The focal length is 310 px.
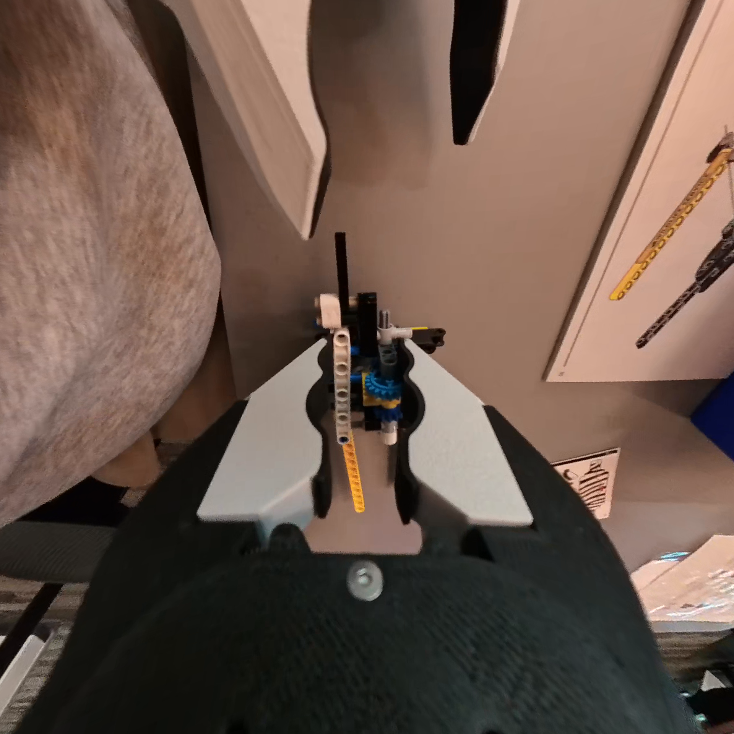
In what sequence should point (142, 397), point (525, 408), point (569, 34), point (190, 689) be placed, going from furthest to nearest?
point (525, 408), point (142, 397), point (569, 34), point (190, 689)

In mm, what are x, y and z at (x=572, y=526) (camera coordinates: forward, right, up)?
(61, 41, -32)

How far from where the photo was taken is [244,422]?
0.086 meters

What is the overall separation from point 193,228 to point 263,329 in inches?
2.42

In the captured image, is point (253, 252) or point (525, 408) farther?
point (525, 408)

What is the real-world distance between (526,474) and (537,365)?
0.493 ft

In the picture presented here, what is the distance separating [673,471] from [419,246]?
307 millimetres

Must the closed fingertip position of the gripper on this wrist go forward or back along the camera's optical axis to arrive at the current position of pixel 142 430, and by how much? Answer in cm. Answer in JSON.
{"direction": "forward", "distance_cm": 2.2}

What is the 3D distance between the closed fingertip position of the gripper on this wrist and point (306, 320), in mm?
43

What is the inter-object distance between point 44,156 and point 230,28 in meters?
0.080

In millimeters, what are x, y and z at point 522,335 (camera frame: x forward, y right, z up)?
(187, 95, 19)

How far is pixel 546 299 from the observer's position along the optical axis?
0.176 meters

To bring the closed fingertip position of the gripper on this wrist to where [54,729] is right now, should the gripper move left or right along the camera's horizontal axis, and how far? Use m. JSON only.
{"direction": "left", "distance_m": 0.039}

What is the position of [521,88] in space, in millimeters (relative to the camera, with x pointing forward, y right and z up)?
(124, 62, 112)

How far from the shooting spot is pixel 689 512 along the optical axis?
0.307 metres

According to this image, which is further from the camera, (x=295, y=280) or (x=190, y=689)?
(x=295, y=280)

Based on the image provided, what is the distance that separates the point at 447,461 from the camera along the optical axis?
2.94 inches

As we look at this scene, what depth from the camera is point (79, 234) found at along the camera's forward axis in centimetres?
9.8

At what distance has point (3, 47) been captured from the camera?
0.263ft

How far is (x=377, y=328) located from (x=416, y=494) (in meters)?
0.083

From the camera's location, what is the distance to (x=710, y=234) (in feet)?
0.515

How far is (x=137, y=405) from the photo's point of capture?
0.520ft

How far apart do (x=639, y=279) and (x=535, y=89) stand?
0.113 metres

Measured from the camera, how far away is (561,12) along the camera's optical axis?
11.3 centimetres

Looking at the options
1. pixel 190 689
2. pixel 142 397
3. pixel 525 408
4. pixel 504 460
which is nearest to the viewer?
pixel 190 689

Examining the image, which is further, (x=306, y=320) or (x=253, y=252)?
(x=306, y=320)

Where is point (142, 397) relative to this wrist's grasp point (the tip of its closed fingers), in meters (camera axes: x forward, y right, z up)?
(0.005, -0.115, -0.030)
